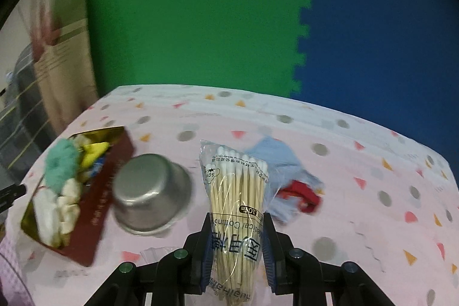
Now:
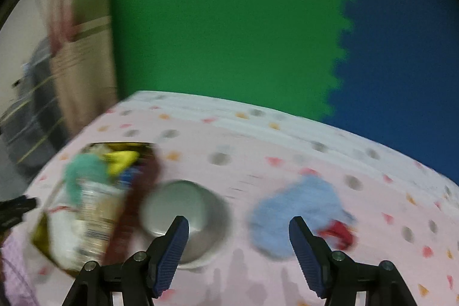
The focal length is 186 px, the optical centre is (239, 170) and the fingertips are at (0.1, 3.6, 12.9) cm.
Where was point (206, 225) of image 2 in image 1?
[170, 194]
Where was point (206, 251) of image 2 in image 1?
[170, 217]
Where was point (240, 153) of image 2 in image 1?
[206, 129]
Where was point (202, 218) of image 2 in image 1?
[167, 188]
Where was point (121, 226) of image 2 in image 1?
[96, 200]
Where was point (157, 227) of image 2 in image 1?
[126, 197]
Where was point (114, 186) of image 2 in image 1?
[89, 170]
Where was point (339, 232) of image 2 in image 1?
[304, 194]
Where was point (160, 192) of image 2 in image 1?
[131, 168]
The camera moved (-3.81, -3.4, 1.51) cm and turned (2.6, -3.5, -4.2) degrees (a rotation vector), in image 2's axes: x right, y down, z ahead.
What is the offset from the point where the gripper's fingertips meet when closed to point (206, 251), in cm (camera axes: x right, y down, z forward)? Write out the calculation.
In image 1: (170, 217)
Lens distortion: too large to triangulate
Depth by eye ~ 19.9 cm
Right of the camera ~ -3.8 cm
Down from the camera ~ 9.4 cm
Offset = (right, down, depth) - fingertips = (-3.8, 9.4, 19.9) - (0.1, 3.6, 12.9) = (-3.9, 5.8, 7.0) cm
Between the fingers? no
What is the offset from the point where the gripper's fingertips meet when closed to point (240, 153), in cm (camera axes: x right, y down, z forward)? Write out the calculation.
In image 1: (206, 129)
Lens distortion: too large to triangulate
Depth by eye ~ 33.2 cm
Right of the camera = (x - centre x) * depth / focal length = (240 - 239) * 33.2 / 186 = 0.2 cm
Down from the camera = (y - centre y) * depth / focal length = (153 - 170) * 33.2 / 186 = -3.0 cm
Offset = (right, down, depth) - fingertips = (0.2, -3.0, 33.2) - (0.1, 3.6, 12.9) = (0.1, -6.6, 20.3) cm
Between the fingers? no
